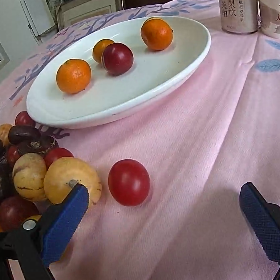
Question: teleop here, will the red fruit at <128, 182> fit between the pads at 2.6 inches open? Answer yes or no.
Answer: yes

Question: I'd like to know the distance between the red fruit at <128, 182> and the drink can at <238, 6>. I need it in inches.
Answer: 11.0

Question: In terms of depth, which comes first from the camera: the paper cup at <276, 9> or the red fruit at <128, 182>?
Answer: red fruit

Question: distance camera the drink can at <238, 6>
I need it in inches.
Answer: 8.9

